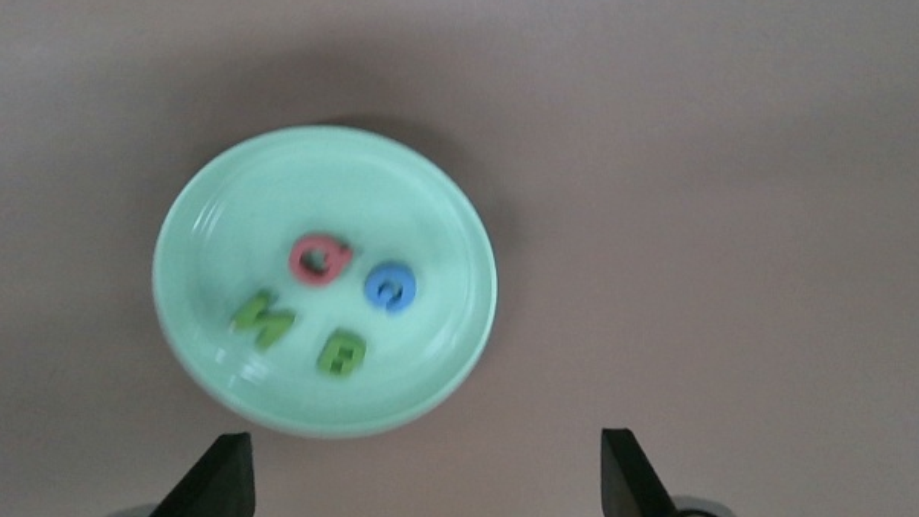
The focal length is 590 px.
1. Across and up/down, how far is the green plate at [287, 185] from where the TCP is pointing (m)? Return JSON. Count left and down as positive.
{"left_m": 0.092, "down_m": -0.062}
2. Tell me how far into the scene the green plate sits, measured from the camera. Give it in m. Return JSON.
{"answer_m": 0.345}
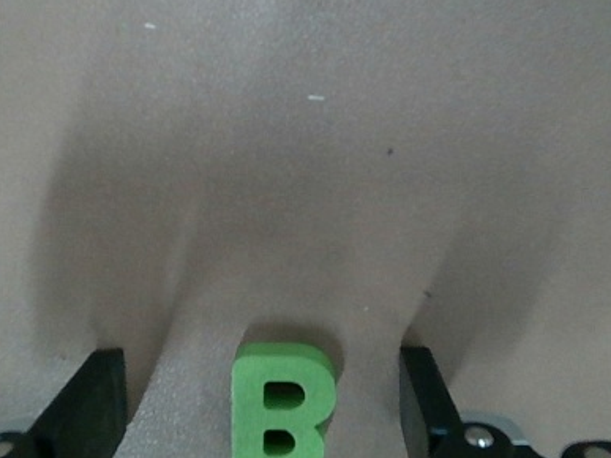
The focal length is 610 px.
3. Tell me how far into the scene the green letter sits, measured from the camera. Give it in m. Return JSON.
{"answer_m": 0.145}
